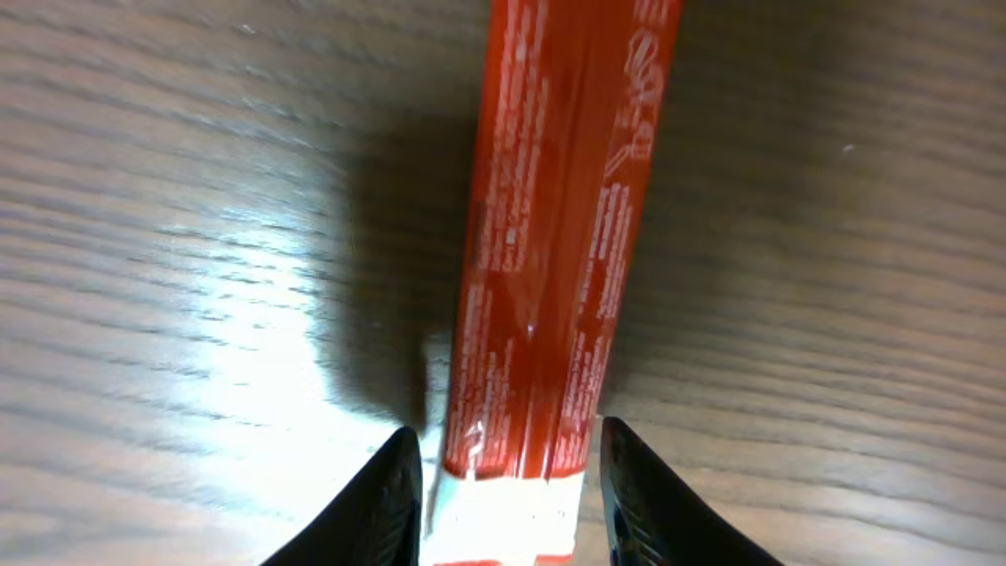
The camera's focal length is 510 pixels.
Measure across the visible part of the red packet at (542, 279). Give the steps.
Physical span ~ 2.8 cm
Edges: (464, 270), (623, 290)
Span in the image = sqrt((623 - 464)**2 + (290 - 270)**2) = 160 px
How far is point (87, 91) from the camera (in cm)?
7.7
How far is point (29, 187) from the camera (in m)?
0.080
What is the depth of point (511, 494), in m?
0.095
